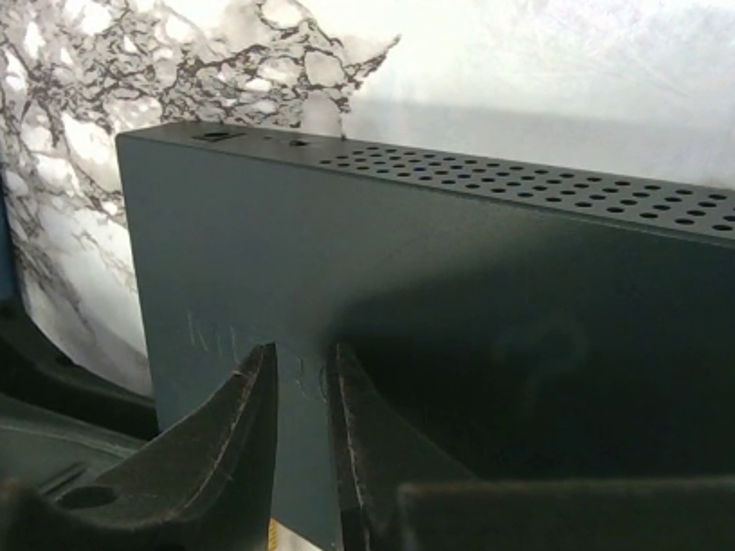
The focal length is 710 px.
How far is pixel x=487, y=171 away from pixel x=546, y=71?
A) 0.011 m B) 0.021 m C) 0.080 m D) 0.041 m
B) 0.021 m
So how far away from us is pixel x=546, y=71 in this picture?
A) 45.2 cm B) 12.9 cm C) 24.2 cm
B) 12.9 cm
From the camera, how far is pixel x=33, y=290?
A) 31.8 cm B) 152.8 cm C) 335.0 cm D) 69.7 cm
A) 31.8 cm
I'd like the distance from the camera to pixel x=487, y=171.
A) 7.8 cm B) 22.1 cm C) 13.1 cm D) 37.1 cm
C) 13.1 cm
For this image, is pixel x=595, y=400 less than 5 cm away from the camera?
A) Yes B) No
B) No
